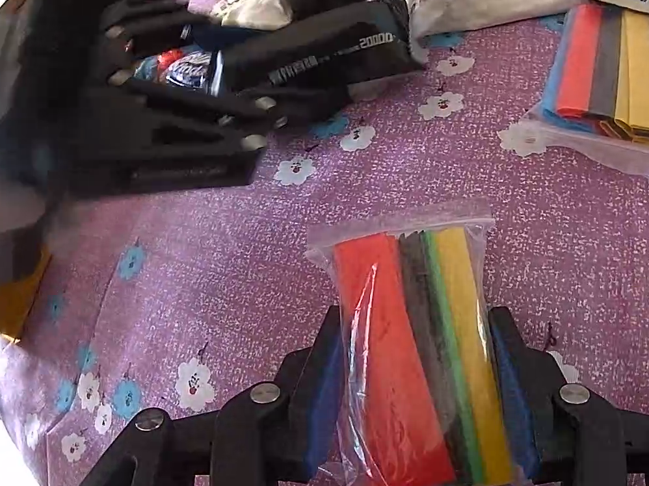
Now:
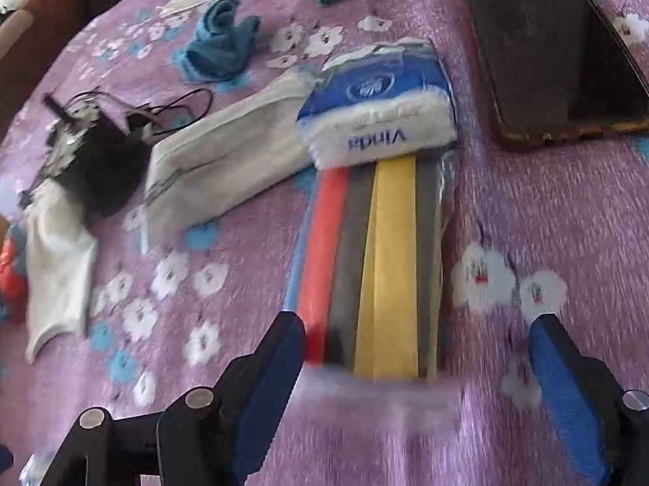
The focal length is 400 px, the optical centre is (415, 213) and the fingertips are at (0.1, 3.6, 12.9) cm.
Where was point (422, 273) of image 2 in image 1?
out of view
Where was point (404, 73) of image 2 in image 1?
out of view
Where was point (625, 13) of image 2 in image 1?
out of view
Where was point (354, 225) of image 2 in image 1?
[608, 42]
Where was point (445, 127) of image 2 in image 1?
out of view
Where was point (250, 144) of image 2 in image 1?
out of view
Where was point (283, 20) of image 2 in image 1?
out of view
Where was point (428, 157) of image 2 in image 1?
out of view
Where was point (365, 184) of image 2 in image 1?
[614, 21]
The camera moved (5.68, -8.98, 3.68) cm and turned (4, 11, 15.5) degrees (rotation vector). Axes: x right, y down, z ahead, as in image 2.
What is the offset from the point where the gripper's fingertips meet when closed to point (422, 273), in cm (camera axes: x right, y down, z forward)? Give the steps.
Match in image 1: out of view, so can't triangulate
Depth by eye: about 12.5 cm
Right of the camera = (x - centre x) * depth / focal length = (422 - 415) * 12.5 / 400 = 0.2 cm
Down from the camera = (y - centre y) * depth / focal length = (273 - 213) * 12.5 / 400 = 1.9 cm
Offset = (right, down, depth) - fingertips = (0.2, 1.9, 12.5) - (0.1, 3.6, 12.9) = (0.1, -1.7, -0.4) cm
Is that point where the fingertips would close? maybe
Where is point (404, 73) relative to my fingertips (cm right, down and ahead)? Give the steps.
Match in image 1: out of view, so can't triangulate
Depth by eye: about 14.3 cm
Right of the camera: about -0.4 cm
Down from the camera: about -5.2 cm
Offset = (right, down, depth) - fingertips = (-0.4, -5.2, 14.3) - (0.1, 3.6, 12.9) = (-0.5, -8.8, 1.4) cm
Is that point where the fingertips would close? no
